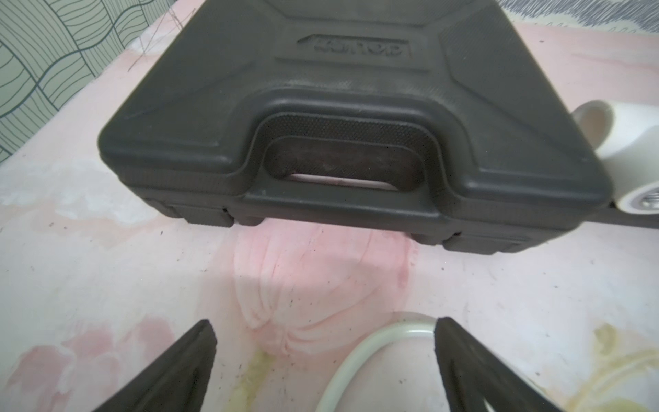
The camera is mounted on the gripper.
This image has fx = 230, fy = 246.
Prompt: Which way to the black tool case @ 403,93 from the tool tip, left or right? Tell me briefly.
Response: I'd say right.

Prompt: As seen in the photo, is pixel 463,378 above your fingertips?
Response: No.

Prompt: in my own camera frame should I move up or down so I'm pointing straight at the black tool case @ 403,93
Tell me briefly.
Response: Direction: up.

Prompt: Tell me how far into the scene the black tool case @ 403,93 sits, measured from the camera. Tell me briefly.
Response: The depth is 11.6 centimetres.

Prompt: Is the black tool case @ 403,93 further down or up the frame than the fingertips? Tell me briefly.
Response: The black tool case @ 403,93 is further up in the frame.

